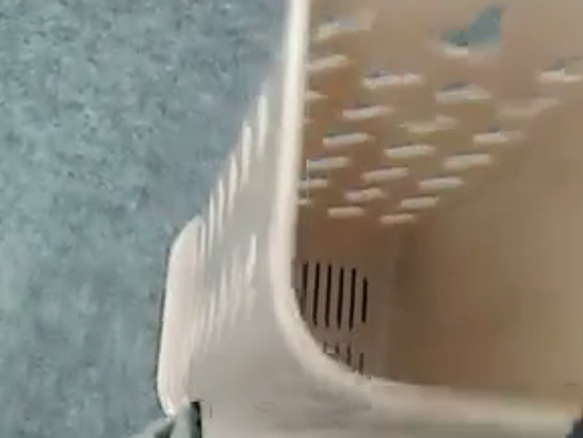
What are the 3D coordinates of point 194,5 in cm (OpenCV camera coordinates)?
(-3.2, -7.0, 31.3)

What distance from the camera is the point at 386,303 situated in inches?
11.43

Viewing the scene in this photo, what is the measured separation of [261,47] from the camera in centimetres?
31.5

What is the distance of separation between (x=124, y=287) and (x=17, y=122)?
6.1 centimetres

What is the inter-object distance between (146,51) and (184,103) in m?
0.02

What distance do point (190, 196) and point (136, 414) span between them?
7.2 centimetres

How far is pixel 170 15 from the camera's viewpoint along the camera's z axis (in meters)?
0.31

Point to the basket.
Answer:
[469, 241]

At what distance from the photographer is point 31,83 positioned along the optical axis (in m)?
0.29

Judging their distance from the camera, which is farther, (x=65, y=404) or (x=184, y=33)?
(x=184, y=33)

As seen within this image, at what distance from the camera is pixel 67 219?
0.28 m

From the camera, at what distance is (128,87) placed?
29.8cm

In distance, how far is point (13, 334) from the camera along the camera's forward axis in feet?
0.87

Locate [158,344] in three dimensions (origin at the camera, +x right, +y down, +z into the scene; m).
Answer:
(-0.040, 0.038, 0.274)

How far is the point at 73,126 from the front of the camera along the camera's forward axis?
0.29 m

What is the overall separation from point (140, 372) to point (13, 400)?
3.7cm
